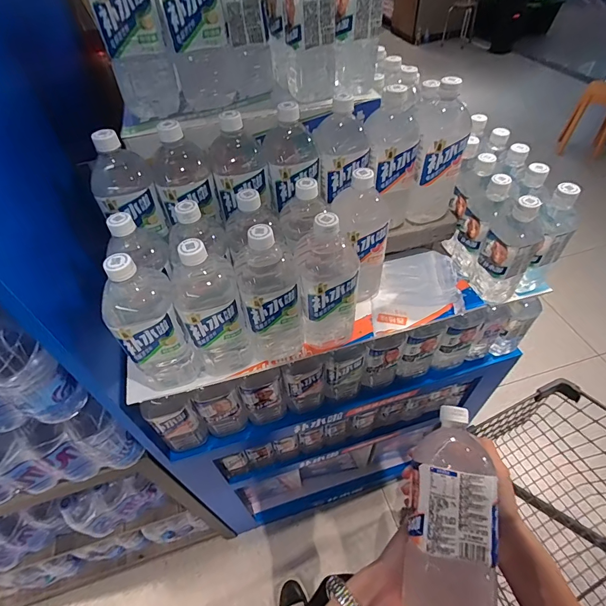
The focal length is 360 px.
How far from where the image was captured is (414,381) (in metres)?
0.796

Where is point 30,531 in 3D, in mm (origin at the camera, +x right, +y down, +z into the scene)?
(-639, 536, 836)

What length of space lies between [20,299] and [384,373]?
0.611 metres

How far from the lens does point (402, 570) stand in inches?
15.78

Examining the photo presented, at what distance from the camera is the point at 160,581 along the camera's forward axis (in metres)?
1.224

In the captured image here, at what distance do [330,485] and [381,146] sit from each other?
121.8cm

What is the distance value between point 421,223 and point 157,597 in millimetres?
1435

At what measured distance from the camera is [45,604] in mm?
1184

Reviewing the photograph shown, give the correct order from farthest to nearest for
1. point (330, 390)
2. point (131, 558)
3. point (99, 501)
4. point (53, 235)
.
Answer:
1. point (131, 558)
2. point (99, 501)
3. point (330, 390)
4. point (53, 235)

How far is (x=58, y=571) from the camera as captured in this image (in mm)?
1073

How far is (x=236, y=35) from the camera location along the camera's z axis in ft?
1.709

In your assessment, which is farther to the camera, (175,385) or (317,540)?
(317,540)

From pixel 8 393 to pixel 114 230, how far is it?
233 millimetres

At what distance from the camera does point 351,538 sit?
4.278ft

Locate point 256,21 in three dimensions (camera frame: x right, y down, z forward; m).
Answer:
(-0.065, -0.399, 0.510)

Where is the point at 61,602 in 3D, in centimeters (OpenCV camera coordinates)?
(-80.5, 100.0, 118.9)

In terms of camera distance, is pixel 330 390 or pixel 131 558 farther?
pixel 131 558

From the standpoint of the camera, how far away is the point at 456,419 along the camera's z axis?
407 mm

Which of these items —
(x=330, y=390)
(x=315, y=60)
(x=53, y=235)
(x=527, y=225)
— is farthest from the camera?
(x=330, y=390)

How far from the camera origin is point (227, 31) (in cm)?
51.7

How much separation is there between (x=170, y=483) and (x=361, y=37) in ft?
2.956

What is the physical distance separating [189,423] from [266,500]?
82.4 cm

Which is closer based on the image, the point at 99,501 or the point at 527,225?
the point at 527,225
